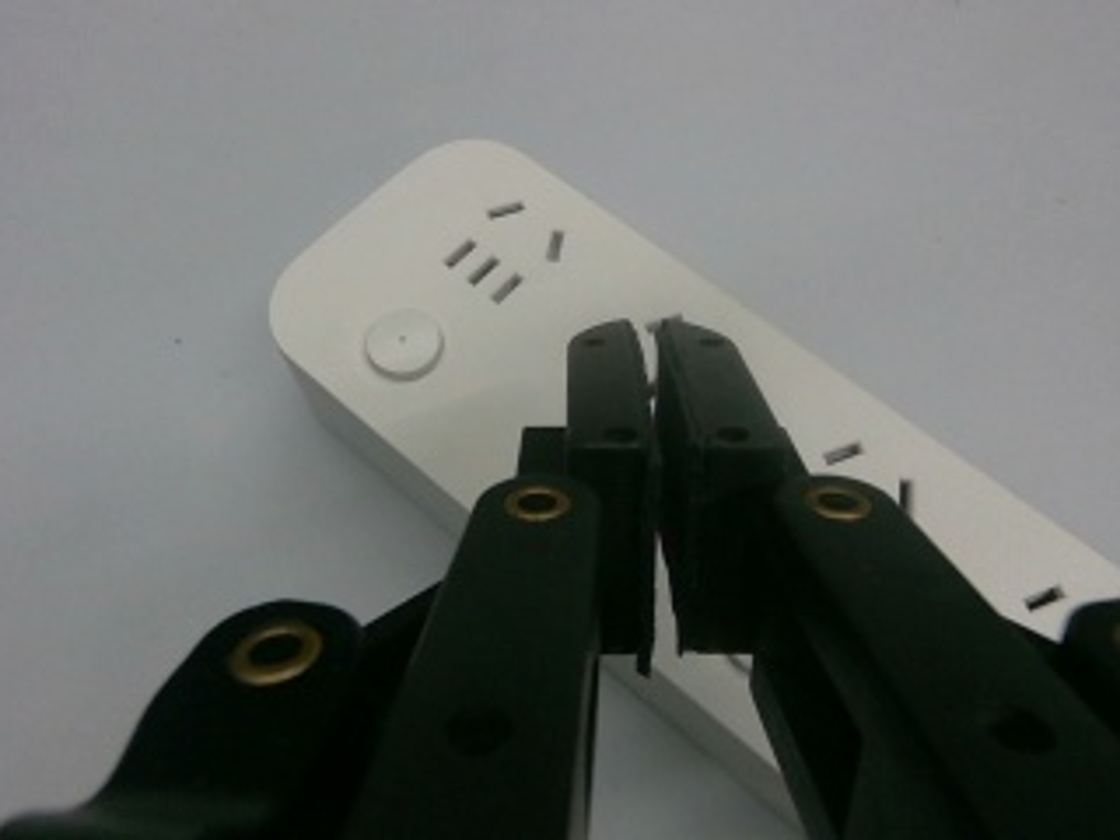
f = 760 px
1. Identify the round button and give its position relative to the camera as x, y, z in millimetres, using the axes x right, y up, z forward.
(-35, 15, 143)
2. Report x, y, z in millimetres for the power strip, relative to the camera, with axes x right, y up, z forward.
(-31, 23, 149)
